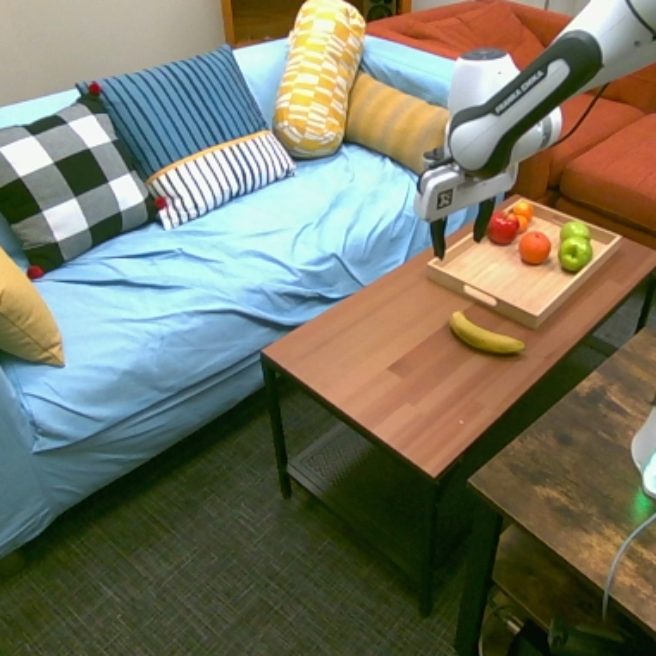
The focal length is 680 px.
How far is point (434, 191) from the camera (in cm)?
105.2
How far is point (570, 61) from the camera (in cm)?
78.1
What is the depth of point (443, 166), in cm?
105.4
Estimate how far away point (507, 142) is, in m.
0.88
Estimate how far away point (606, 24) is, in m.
0.76
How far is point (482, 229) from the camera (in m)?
1.20
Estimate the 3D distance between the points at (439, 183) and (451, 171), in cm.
3.0
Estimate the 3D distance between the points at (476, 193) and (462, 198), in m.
0.03
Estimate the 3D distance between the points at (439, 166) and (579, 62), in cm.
31.6
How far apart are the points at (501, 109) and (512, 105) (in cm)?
1.5
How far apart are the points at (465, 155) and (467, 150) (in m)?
0.008
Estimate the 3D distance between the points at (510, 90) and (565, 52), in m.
0.09
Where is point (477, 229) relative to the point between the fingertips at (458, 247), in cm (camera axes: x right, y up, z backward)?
3.4, 3.1, -0.6
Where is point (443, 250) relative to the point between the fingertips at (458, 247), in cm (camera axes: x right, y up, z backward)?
-3.0, -0.7, 4.2
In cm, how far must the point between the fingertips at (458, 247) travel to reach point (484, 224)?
5.9
